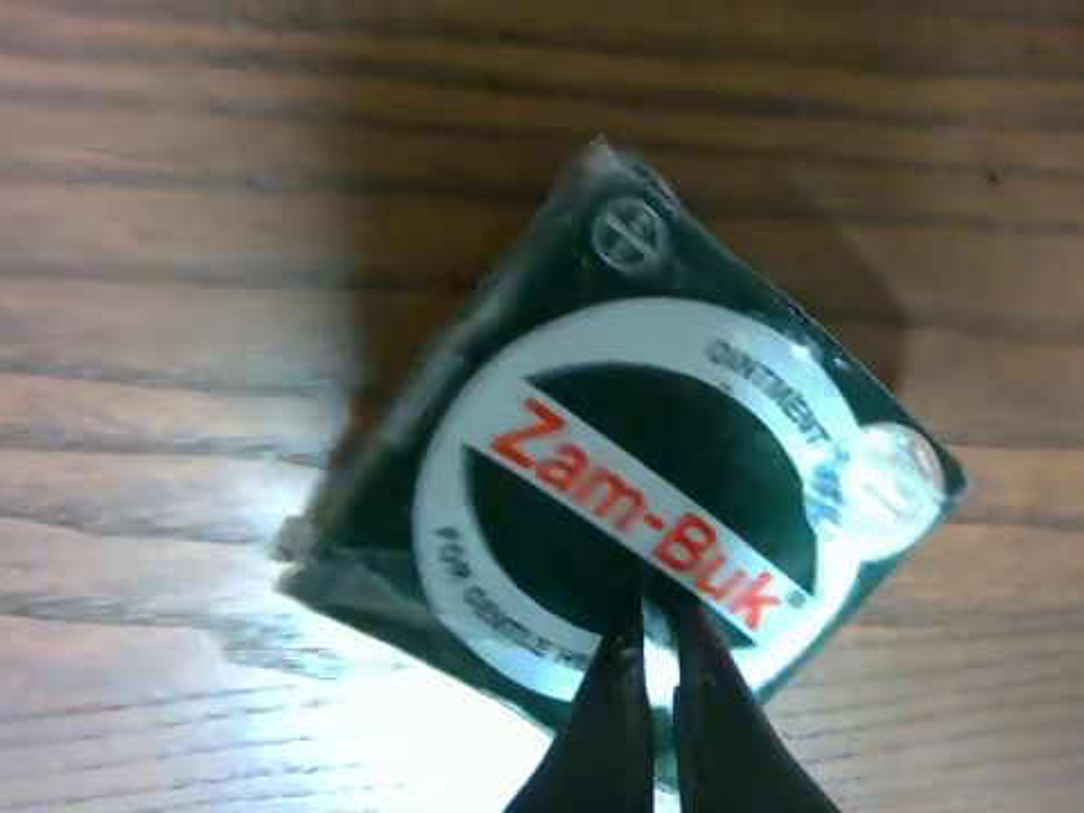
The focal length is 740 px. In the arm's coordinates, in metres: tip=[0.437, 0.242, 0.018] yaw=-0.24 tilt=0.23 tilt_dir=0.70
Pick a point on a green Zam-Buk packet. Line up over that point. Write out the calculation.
Green Zam-Buk packet: pixel (633, 509)
Going straight down, the gripper lands at: (615, 581)
Error right in the image ≈ 0.000 m
Error up in the image ≈ 0.021 m
Image right, in the arm's axes = (cos(yaw), sin(yaw)) = (cos(-0.24), sin(-0.24)) = (0.971, -0.238)
Image up, in the arm's axes = (-sin(yaw), cos(yaw)) = (0.238, 0.971)
Move = error right × image right + error up × image up = 0.000 × (0.971, -0.238) + 0.021 × (0.238, 0.971) = (0.005, 0.020) m
New position = tip + move = (0.437, 0.242) + (0.005, 0.020) = (0.442, 0.262) m
Length of the move = √(0.005² + 0.020²) = 0.021 m
Lined up before moving (within 0.02 m)? 0.021 ≥ 0.02, so no
